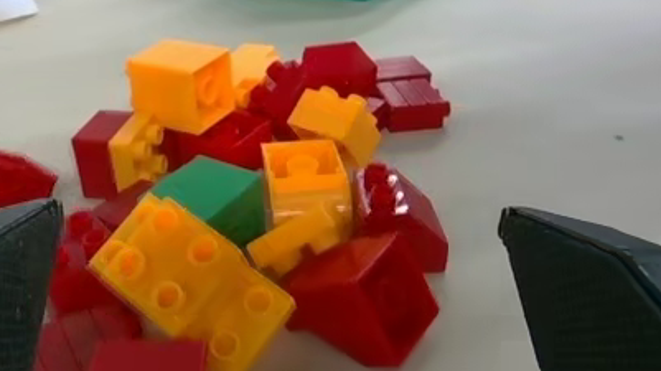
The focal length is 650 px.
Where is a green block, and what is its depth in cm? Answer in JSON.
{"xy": [225, 195], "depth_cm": 22.6}
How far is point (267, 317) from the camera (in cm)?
19.1
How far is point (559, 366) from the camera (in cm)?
8.4
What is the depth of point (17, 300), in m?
0.082
